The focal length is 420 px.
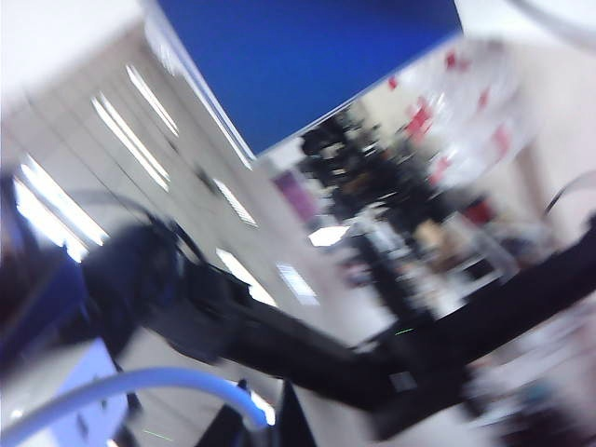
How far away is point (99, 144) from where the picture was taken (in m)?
3.644

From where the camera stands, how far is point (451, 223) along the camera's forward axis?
9.455 feet

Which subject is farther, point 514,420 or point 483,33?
point 514,420

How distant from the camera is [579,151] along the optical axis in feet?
5.652

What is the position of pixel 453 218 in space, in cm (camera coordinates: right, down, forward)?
(101.6, -2.5, 286.3)

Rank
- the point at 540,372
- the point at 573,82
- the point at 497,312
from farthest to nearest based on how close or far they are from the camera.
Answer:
the point at 540,372 → the point at 573,82 → the point at 497,312

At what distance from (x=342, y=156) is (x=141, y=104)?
2440mm

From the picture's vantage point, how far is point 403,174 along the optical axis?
3435 mm

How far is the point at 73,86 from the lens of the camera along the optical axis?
12.060 feet

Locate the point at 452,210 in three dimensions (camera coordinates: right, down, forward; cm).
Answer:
(103.7, -7.8, 295.8)

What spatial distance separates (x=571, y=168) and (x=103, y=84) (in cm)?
410.6

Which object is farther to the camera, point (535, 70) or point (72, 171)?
point (72, 171)

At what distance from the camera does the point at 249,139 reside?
0.778 meters

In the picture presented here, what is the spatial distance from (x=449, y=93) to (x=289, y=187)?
391.3 cm

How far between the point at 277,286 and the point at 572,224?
384.2 centimetres

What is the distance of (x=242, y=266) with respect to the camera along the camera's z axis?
5.319 metres

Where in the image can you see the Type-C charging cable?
(158,382)

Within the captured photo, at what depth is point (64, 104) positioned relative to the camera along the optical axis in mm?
3415
